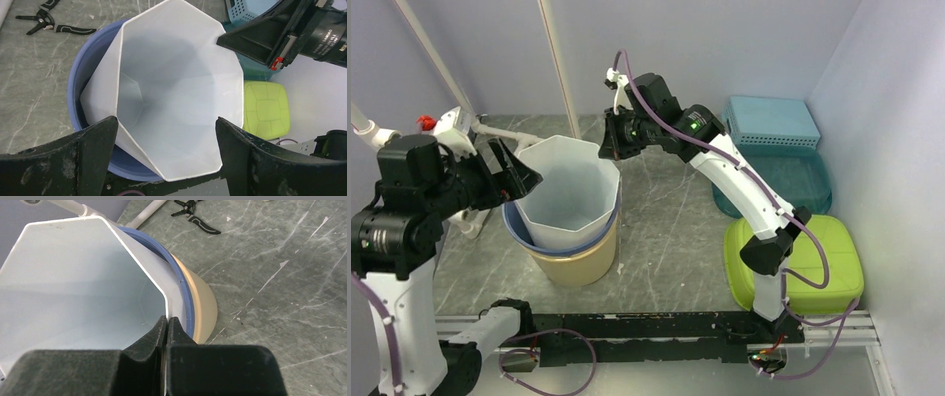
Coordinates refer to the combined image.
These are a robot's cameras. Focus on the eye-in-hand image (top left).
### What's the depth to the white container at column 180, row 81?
0.361m.

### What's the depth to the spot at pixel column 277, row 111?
0.756m.

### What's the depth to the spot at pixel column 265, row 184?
0.068m.

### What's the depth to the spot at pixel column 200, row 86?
0.330m.

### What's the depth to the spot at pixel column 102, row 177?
0.117m.

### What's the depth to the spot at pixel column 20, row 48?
0.422m.

